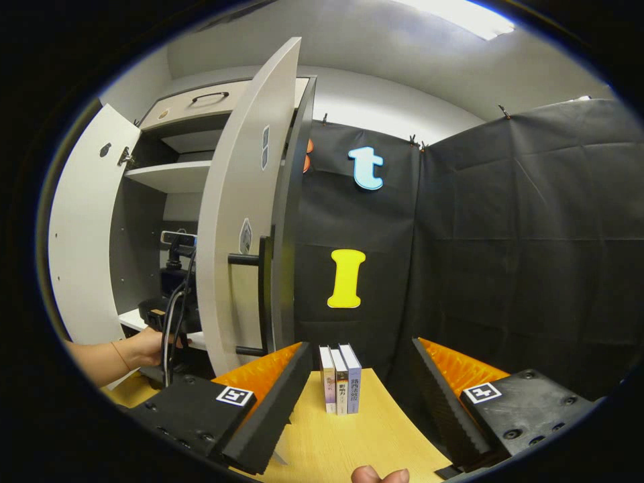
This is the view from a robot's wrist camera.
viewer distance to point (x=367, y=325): 44.5in
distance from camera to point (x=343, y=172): 43.1in
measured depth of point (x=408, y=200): 45.9in
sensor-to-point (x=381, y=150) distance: 44.9in
